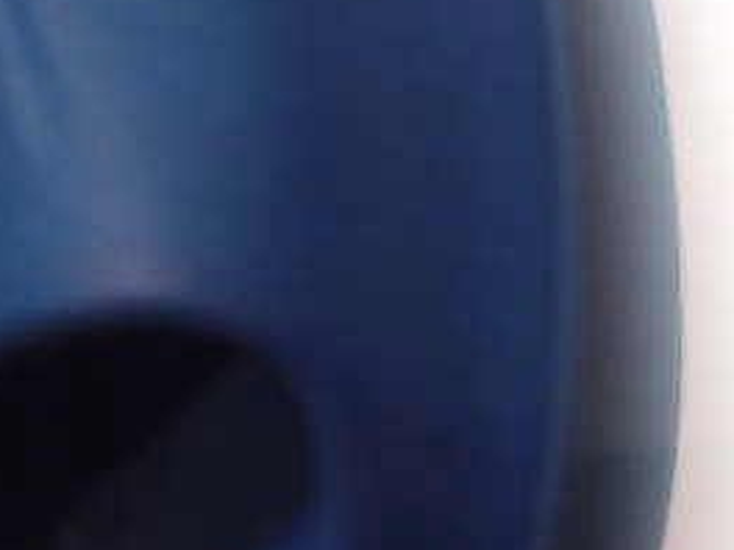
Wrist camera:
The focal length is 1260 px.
The depth of the spot at pixel column 26, row 26 is 98 mm.
The distance separating the spot at pixel column 601, row 509 and the spot at pixel column 271, row 348 is roughly 37 mm.
Seen from the camera, the spot at pixel column 518, row 212 lies at a depth of 105 mm.
The spot at pixel column 407, row 504 has a depth from the camera of 106 mm.
From where the picture was taken, the spot at pixel column 537, row 379 is about 107 mm away.
The depth of the spot at pixel column 601, row 509 is 116 mm.
distance from the spot at pixel column 518, row 212 to the spot at pixel column 26, row 26 is roughly 42 mm
The spot at pixel column 407, row 504 and the spot at pixel column 596, row 26 are 47 mm apart.
